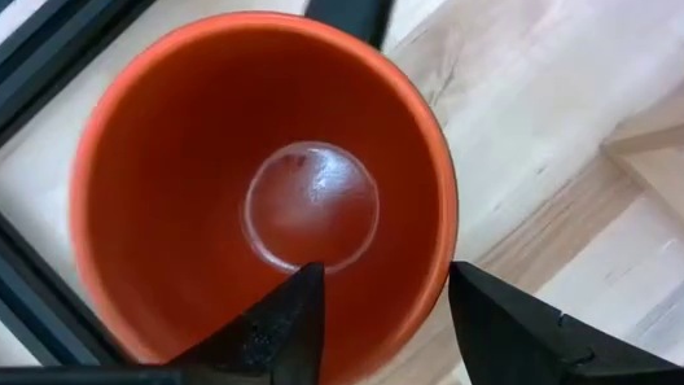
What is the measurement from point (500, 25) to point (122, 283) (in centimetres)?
20.2

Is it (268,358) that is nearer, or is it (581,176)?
(268,358)

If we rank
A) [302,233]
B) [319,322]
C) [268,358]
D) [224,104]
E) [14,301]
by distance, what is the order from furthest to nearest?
1. [14,301]
2. [302,233]
3. [224,104]
4. [319,322]
5. [268,358]

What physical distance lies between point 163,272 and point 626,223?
0.207m

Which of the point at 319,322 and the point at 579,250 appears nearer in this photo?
the point at 319,322

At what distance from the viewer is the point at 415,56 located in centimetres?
20.8

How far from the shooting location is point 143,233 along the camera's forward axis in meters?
0.111

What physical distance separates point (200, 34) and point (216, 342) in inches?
2.56

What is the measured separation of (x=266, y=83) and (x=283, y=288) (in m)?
0.056

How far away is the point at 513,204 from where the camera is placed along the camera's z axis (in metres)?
0.201

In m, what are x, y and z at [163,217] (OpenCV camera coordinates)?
(-0.050, 0.007, 0.117)

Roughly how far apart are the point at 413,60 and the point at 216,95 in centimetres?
12.4

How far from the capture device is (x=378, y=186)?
0.444 ft

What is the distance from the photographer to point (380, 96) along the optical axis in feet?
0.322

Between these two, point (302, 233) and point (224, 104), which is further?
point (302, 233)

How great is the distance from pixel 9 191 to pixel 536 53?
265mm

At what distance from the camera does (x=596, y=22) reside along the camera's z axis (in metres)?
0.208

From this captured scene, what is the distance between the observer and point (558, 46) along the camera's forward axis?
0.210 m

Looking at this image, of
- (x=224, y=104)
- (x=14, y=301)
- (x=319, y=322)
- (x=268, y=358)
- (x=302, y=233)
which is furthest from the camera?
(x=14, y=301)

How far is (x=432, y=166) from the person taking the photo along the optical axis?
9.1 centimetres

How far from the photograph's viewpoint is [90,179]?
0.307 feet

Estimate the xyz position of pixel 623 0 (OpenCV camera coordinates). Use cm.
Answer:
(14.1, -9.6, 20.8)

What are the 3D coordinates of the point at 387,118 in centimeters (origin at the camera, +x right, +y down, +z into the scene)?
(1.1, -1.8, 10.4)
